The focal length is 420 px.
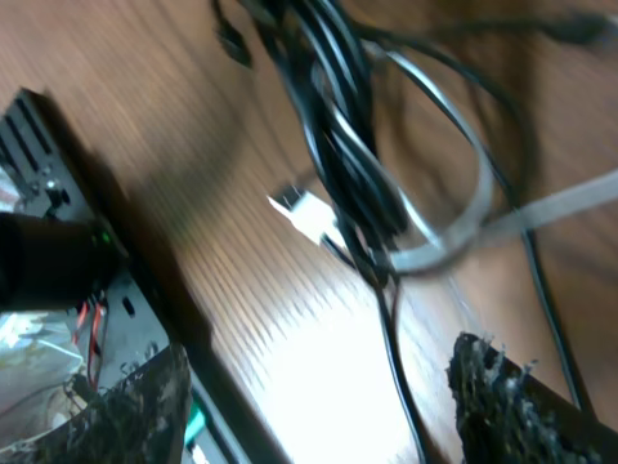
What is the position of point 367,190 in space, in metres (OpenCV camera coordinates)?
(0.022, -0.016, 0.155)

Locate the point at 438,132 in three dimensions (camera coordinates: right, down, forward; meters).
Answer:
(0.072, -0.055, 0.231)

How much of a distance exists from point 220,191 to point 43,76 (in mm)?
262

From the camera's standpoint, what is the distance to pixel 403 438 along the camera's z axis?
0.217 m

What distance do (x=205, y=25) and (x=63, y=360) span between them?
1481 mm

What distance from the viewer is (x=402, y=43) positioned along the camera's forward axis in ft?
0.809

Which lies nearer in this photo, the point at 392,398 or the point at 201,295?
the point at 392,398

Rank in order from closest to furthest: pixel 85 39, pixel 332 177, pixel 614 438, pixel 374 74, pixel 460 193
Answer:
pixel 614 438
pixel 332 177
pixel 460 193
pixel 374 74
pixel 85 39

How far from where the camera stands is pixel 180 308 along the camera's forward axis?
0.961 ft

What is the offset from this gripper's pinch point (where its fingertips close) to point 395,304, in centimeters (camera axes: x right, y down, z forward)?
(4.7, 0.5, 13.3)

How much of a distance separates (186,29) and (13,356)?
1.351 m

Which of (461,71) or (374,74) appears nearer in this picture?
(461,71)

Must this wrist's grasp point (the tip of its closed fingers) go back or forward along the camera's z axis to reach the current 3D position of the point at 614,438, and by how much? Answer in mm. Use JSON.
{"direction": "back", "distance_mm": 35}

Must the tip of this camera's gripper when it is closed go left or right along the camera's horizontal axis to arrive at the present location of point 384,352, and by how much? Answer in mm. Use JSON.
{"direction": "right", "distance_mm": 41}

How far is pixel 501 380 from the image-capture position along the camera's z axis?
0.082 m

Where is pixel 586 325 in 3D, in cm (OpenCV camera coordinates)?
(12.7, 4.3, 18.9)

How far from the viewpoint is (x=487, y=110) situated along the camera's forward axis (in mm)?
221

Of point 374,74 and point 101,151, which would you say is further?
point 101,151

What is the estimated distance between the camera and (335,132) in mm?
149

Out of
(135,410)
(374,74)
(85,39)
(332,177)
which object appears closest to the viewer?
(135,410)

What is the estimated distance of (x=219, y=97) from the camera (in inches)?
11.94

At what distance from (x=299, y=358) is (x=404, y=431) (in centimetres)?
7.0

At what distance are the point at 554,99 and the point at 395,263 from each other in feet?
0.377

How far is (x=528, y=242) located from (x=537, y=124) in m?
0.060

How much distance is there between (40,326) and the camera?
1.249m

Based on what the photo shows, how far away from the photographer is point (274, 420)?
0.250 meters

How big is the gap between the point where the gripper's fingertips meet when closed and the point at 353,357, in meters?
0.146
